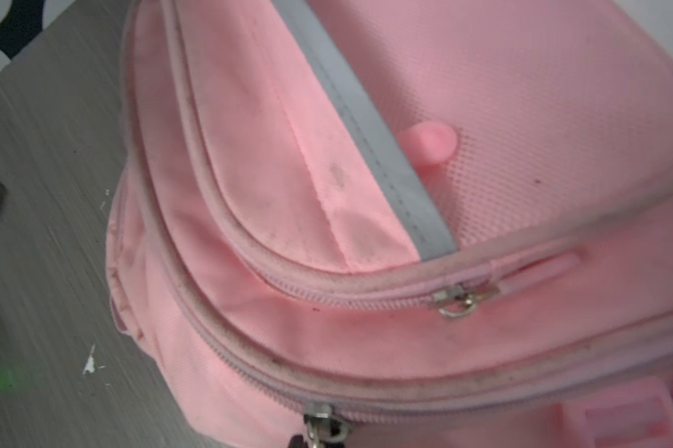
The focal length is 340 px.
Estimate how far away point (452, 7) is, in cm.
11.6
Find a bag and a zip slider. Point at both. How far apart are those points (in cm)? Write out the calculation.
Bag: pixel (436, 227), depth ≈ 8.7 cm
Zip slider: pixel (456, 301), depth ≈ 9.0 cm
Difference across the image ≈ 1.9 cm
Depth difference = 9.0 − 8.7 = 0.3 cm
Total distance = √(difference across the image² + depth difference²) = √(1.9² + 0.3²) = 1.9 cm
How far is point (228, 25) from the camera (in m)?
0.13
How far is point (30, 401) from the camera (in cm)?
26.3
